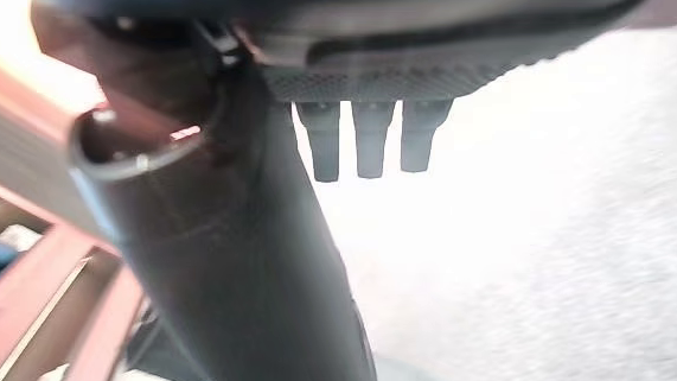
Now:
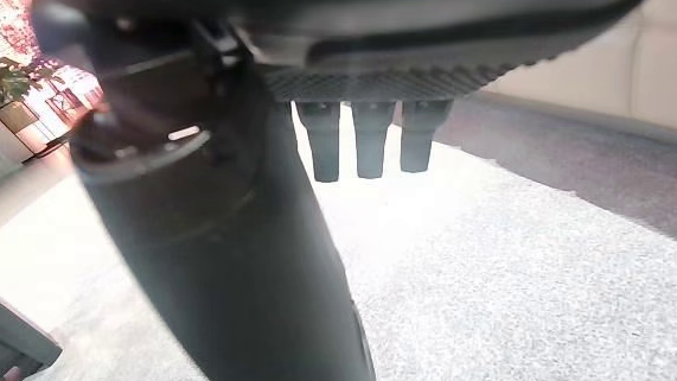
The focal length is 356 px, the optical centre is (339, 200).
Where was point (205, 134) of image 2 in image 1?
moved
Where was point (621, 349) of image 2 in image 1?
out of view
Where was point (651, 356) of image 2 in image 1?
out of view
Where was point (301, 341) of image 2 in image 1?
on the gripper
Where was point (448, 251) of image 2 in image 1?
[666, 136]
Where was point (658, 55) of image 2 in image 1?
out of view
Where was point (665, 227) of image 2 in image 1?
out of view
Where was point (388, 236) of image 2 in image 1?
[573, 147]
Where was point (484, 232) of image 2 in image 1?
out of view
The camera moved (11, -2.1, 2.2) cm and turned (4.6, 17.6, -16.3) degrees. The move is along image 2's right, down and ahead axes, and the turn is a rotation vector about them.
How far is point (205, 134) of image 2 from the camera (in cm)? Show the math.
Same point in image 1: it moved, so can't triangulate
Depth ≈ 5.2 cm
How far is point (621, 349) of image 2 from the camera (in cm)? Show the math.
Same point in image 1: out of view, so can't triangulate
Depth ≈ 38.7 cm
